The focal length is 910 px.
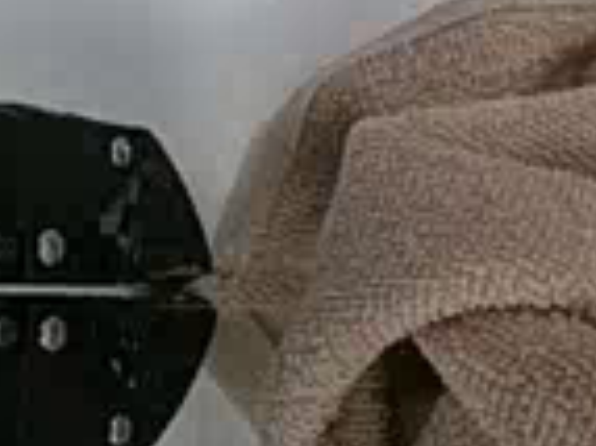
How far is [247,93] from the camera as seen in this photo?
22.9cm

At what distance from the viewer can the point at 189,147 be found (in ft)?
0.746

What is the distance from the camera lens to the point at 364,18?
0.234 meters

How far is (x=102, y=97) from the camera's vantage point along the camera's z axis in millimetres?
226

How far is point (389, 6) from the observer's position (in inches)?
9.25

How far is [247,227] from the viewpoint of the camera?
0.222m

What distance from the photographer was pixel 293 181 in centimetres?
21.7
